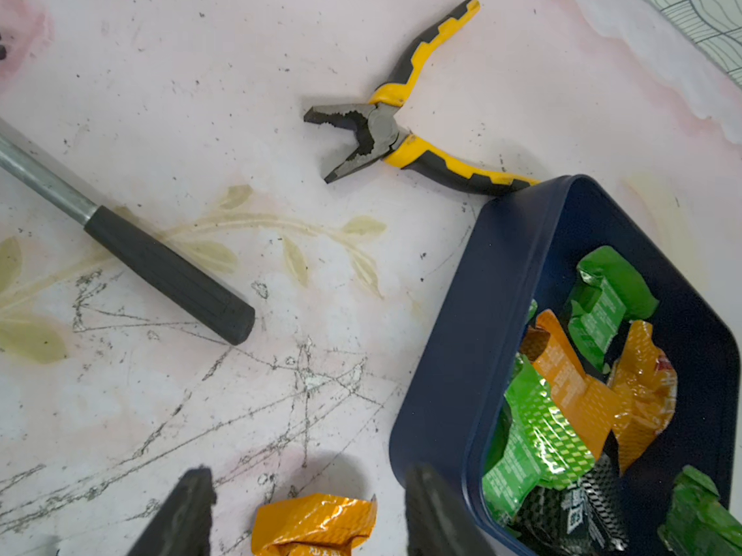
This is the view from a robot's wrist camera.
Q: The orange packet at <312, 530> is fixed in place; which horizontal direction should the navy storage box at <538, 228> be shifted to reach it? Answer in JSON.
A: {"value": "left"}
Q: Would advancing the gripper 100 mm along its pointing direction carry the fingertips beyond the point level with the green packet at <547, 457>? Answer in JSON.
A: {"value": true}
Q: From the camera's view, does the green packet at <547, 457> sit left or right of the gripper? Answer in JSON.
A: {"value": "right"}
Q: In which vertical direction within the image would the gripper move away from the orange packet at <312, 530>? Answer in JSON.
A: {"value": "up"}
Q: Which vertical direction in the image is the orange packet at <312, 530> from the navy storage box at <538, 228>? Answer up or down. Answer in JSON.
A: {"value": "down"}
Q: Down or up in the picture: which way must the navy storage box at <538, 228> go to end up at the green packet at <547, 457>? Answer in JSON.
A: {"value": "down"}
